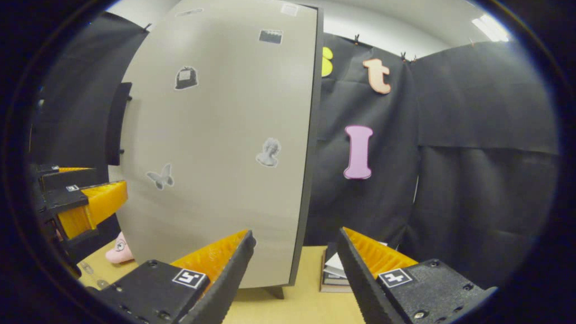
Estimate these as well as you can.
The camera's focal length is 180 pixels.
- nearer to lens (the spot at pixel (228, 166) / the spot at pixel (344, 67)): The spot at pixel (228, 166)
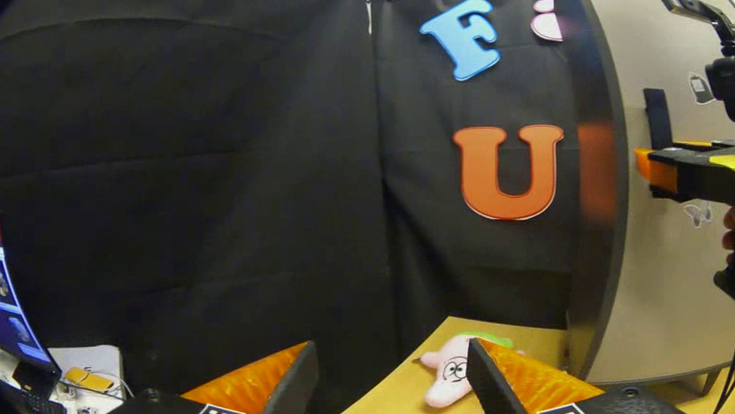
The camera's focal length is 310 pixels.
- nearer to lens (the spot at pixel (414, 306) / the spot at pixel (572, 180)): The spot at pixel (572, 180)
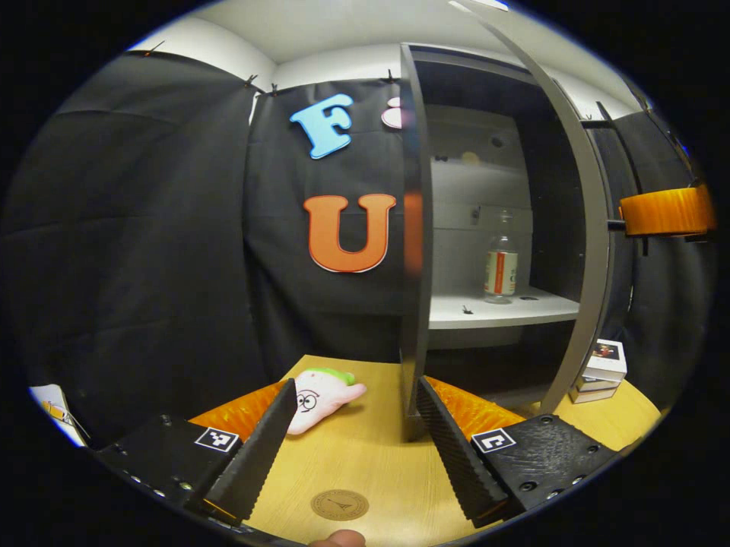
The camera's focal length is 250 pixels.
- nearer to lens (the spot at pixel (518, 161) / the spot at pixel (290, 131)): The spot at pixel (518, 161)
